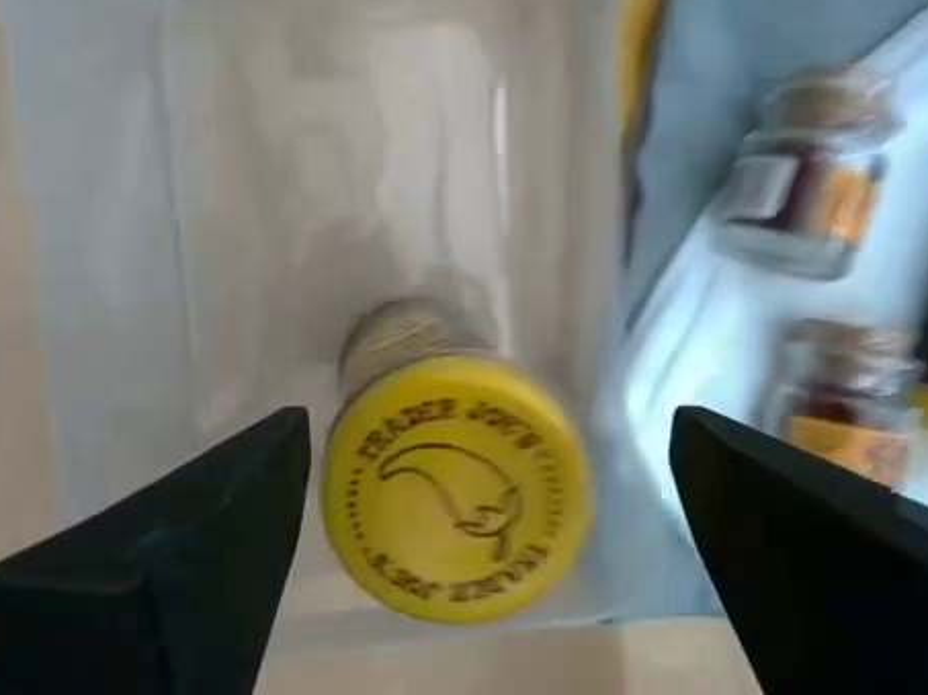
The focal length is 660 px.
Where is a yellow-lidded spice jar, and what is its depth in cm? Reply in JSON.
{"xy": [457, 486], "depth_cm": 11.4}
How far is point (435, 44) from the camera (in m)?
0.217
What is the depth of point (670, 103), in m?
0.210
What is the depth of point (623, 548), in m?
0.214
